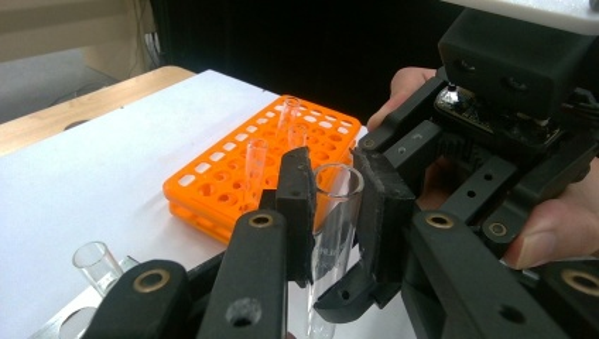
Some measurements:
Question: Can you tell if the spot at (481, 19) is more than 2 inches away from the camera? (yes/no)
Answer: Yes

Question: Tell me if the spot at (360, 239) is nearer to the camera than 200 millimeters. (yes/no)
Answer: Yes

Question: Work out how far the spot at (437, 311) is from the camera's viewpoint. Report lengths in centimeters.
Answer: 7 centimeters

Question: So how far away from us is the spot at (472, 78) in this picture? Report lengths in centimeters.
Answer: 11 centimeters

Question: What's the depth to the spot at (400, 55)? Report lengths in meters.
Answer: 0.97 meters

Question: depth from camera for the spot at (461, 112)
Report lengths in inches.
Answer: 5 inches

